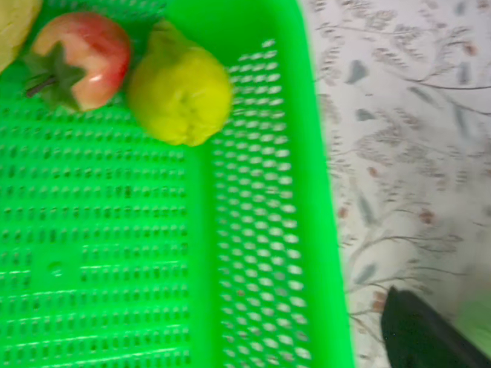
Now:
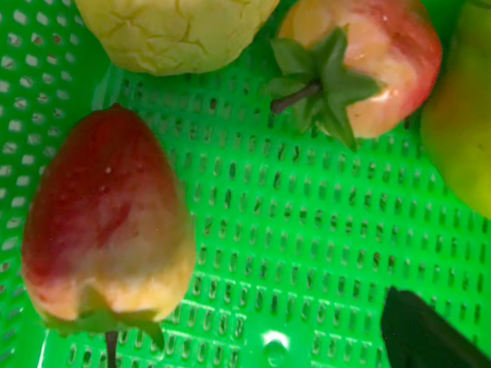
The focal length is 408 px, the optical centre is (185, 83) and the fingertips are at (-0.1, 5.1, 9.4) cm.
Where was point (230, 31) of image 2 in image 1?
out of view
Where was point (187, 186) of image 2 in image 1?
out of view
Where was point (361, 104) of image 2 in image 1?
[79, 84]
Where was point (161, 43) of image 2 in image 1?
out of view
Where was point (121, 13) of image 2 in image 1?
out of view
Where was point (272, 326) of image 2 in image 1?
[52, 249]
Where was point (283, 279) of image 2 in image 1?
[56, 218]
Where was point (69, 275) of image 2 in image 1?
out of view
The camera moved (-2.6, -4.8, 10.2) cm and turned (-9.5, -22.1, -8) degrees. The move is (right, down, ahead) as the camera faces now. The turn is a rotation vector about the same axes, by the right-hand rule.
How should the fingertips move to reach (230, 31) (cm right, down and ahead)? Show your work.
Same point in image 1: out of view, so can't triangulate
Estimated depth ≈ 13.7 cm
Right of the camera = (x − centre x) × depth / focal length = (230 − 185) × 13.7 / 408 = 1.5 cm
Down from the camera = (y − centre y) × depth / focal length = (31 − 83) × 13.7 / 408 = -1.7 cm
Offset = (right, down, depth) − fingertips = (1.5, -1.7, 13.7) − (-0.1, 5.1, 9.4) = (1.6, -6.8, 4.3) cm
Between the fingers? no
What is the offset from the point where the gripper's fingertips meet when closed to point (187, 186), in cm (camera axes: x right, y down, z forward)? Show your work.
Same point in image 1: out of view, so can't triangulate
Estimated depth ≈ 17.7 cm
Right of the camera ≈ 0.1 cm
Down from the camera ≈ 4.2 cm
Offset = (right, down, depth) − fingertips = (0.1, 4.2, 17.7) − (-0.1, 5.1, 9.4) = (0.2, -0.9, 8.3) cm
Between the fingers? no
